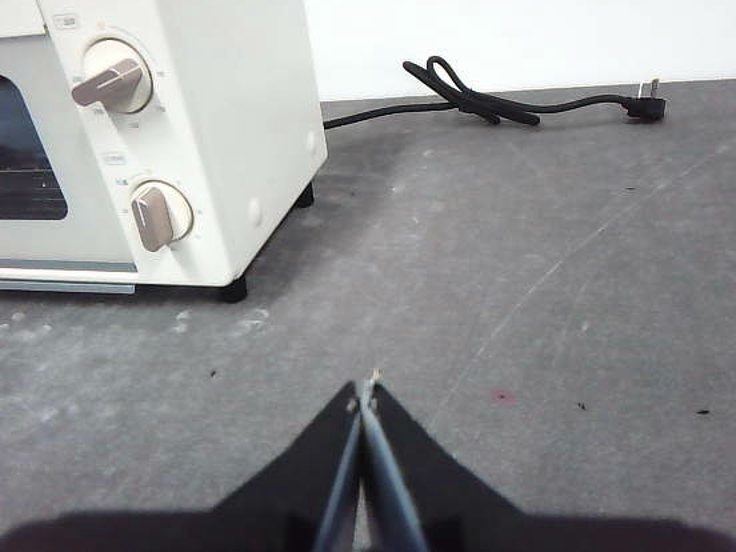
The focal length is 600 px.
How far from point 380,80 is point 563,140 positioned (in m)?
0.279

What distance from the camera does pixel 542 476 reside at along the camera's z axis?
25.6 centimetres

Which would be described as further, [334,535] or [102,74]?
[102,74]

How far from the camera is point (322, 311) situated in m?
0.379

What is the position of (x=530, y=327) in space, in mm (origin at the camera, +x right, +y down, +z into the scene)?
(92, 29, 342)

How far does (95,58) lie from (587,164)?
1.299ft

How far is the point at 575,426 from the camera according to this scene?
27.8cm

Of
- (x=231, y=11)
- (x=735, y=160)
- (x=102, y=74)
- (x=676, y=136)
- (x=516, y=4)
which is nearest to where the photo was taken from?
(x=102, y=74)

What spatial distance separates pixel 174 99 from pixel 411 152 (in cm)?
32.6

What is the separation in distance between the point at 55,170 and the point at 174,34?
0.116m

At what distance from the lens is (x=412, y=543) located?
0.260 feet

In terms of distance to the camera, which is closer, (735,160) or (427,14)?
(735,160)

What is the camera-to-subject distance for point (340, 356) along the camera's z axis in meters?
0.338

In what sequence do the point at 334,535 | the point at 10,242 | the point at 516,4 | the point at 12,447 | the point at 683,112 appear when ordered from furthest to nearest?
the point at 516,4, the point at 683,112, the point at 10,242, the point at 12,447, the point at 334,535

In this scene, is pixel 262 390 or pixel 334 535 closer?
pixel 334 535

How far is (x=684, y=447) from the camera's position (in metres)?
0.262

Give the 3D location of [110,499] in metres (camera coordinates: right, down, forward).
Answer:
(-0.116, 0.100, 0.269)

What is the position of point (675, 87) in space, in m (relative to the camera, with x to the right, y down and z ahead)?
(0.338, -0.208, 0.669)

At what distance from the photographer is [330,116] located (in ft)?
2.371

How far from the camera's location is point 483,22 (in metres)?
0.701

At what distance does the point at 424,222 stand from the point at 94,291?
24.0 cm

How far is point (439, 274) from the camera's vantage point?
0.401 meters

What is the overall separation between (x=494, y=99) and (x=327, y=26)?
0.826 feet
